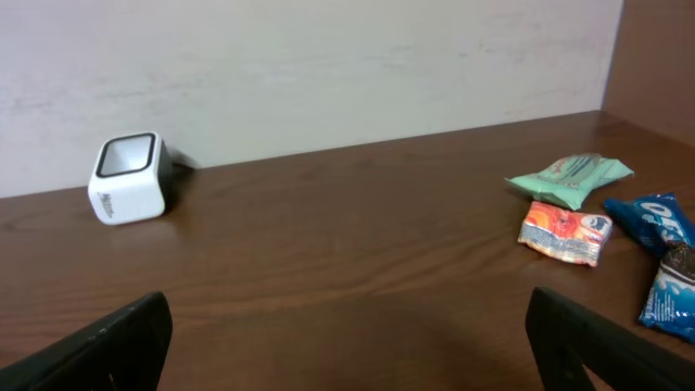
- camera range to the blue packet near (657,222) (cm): 33.0
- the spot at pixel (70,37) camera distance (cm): 49.0
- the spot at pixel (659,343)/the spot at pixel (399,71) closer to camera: spot at pixel (659,343)
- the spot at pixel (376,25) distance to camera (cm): 53.2
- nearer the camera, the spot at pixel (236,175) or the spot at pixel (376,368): spot at pixel (376,368)
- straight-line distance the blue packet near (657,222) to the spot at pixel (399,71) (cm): 38.9
